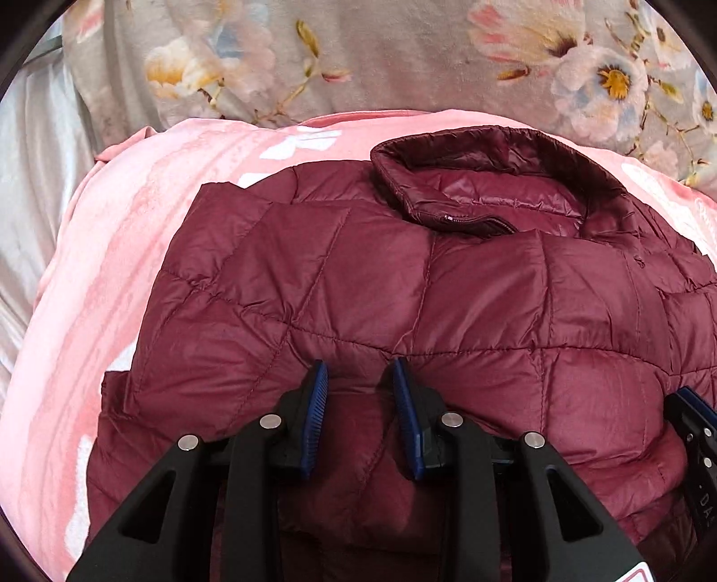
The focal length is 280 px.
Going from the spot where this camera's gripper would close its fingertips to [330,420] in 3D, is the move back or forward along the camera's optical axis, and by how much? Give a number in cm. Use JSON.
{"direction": "back", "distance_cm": 2.7}

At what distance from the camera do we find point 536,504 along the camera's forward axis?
0.133ft

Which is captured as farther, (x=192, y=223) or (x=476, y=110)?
(x=476, y=110)

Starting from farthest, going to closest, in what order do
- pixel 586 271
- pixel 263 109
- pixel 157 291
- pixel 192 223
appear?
pixel 263 109, pixel 192 223, pixel 157 291, pixel 586 271

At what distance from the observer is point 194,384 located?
11.1 centimetres

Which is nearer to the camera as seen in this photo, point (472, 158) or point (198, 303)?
point (198, 303)

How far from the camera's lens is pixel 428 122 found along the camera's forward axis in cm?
31.4

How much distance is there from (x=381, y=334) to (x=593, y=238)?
17.9cm

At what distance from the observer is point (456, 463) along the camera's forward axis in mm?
59

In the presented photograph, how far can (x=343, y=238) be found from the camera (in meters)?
0.16

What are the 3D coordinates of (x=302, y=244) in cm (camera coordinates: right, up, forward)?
(-3.4, 3.2, 16.1)

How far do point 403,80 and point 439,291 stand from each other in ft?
1.15

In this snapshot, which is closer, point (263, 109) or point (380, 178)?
point (380, 178)

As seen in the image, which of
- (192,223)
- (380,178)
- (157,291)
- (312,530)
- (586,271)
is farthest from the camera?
(380,178)

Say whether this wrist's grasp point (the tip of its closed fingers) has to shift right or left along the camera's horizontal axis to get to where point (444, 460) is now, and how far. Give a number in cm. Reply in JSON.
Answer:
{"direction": "right", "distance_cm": 2.3}

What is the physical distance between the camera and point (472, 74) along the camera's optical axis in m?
0.27

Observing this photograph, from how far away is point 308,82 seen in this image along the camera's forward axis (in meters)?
0.32

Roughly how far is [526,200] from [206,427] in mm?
272

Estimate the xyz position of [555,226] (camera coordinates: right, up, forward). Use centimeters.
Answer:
(15.5, 5.6, 17.5)

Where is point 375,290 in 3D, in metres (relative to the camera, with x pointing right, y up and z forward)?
(0.008, 0.003, 0.141)

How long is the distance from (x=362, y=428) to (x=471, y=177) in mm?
222

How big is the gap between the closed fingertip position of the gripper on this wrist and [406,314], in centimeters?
3.5

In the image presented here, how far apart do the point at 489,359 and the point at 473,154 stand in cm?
20.3

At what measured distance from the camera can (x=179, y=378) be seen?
0.365 ft

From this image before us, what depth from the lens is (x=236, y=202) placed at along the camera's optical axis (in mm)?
179

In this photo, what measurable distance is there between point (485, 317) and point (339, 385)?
73 mm

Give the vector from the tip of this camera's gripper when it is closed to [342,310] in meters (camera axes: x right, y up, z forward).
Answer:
(-0.008, 0.029, 0.005)
